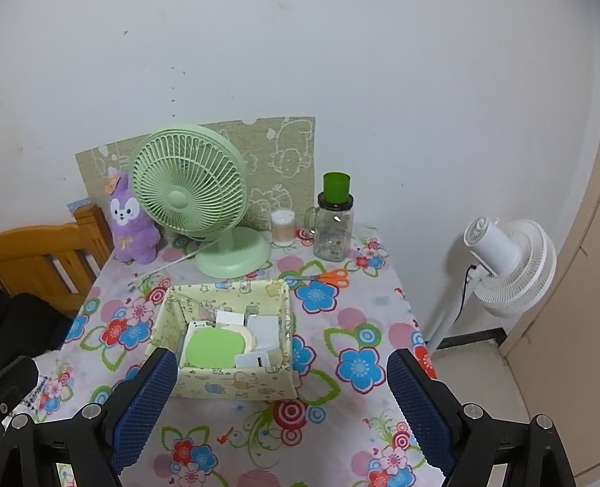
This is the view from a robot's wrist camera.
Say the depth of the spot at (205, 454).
29.5 cm.
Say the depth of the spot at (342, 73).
52.9 cm.
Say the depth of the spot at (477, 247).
63.2 cm.
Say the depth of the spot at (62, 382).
34.9 cm.
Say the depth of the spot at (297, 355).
43.8 cm.
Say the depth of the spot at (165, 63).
46.8 cm.
